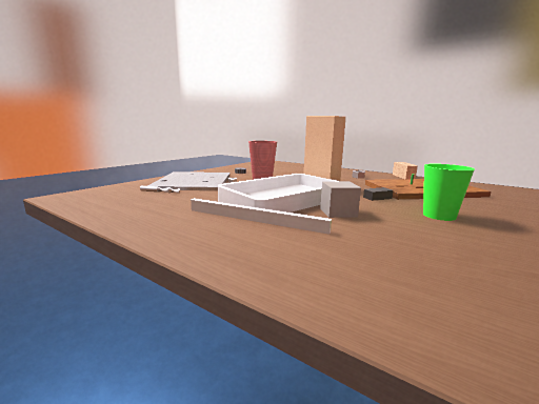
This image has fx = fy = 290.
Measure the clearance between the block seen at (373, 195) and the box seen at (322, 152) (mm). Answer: 72
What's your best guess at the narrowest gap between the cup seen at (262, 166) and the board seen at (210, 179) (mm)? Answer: 64
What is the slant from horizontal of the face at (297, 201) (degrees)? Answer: 90
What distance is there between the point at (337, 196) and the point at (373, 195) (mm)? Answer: 145
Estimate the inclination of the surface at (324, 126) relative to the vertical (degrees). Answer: 0
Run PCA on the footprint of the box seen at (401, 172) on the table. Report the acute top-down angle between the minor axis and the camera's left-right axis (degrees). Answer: 3
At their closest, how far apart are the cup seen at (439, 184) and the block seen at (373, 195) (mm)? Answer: 85
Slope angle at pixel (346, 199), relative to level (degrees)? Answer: 90
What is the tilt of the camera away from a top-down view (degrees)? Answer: 74
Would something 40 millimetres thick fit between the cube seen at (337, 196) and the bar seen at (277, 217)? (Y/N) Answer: Y
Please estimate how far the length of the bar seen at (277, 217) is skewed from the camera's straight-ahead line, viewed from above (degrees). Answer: 66
